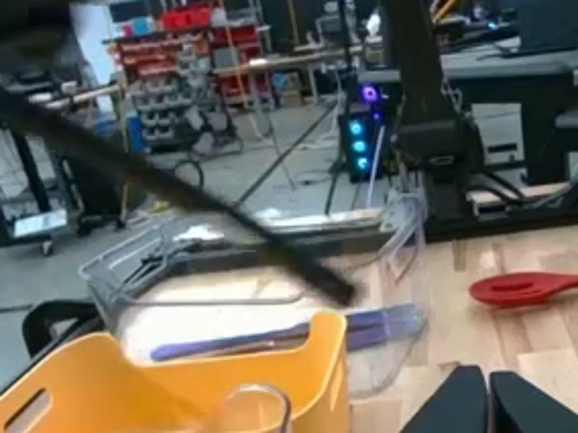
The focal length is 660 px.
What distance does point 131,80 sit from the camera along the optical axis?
4172mm

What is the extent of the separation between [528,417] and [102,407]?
434 millimetres

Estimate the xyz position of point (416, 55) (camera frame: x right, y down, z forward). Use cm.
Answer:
(12.6, -15.8, 65.1)

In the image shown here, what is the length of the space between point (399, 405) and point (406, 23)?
373mm

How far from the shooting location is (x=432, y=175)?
0.712 metres

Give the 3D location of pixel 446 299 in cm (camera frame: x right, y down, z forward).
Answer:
(13.9, 7.3, 56.8)

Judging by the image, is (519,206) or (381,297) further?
(519,206)

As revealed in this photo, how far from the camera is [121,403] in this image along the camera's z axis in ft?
1.560

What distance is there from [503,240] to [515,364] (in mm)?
237

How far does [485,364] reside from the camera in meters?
0.459

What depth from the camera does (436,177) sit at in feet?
2.331

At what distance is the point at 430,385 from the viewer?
0.456 m

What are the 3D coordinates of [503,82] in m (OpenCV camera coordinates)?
(0.347, -0.219, 1.044)

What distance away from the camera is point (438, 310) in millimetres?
559

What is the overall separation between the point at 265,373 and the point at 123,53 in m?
3.940

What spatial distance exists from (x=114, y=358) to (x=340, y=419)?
18.7 cm

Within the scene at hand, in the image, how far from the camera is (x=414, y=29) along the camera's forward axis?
638 mm

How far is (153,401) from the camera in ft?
1.568

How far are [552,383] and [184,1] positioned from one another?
13.094 feet
